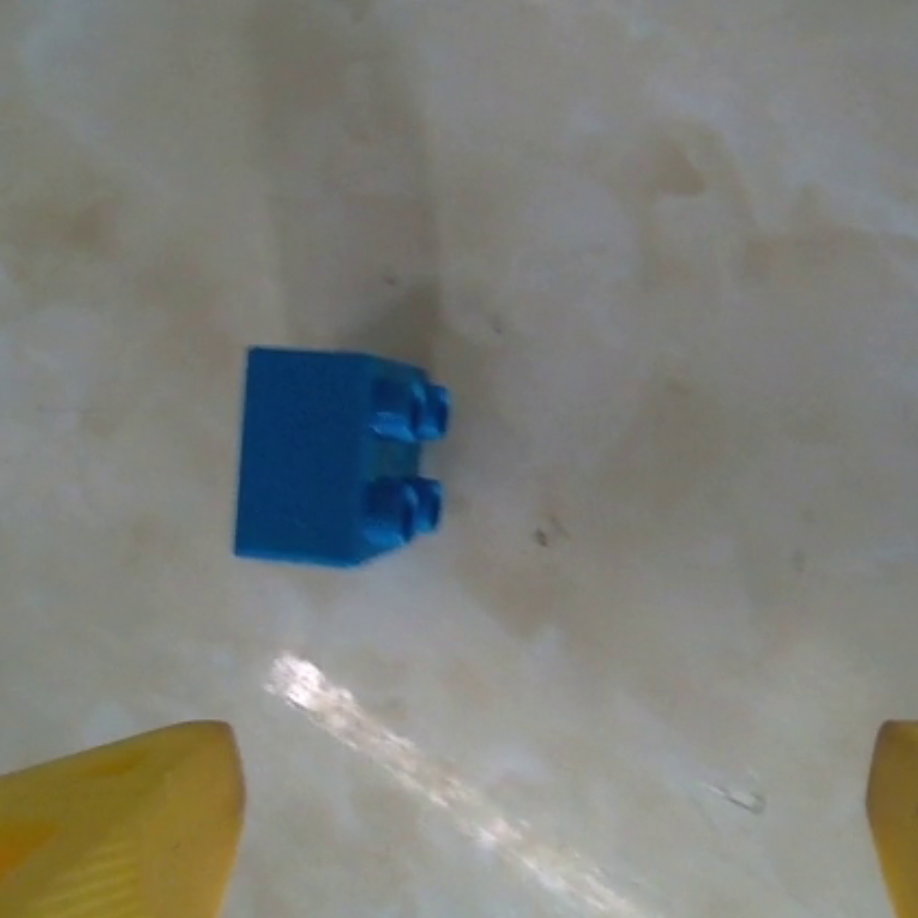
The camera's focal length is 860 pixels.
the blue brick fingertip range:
0.06 meters
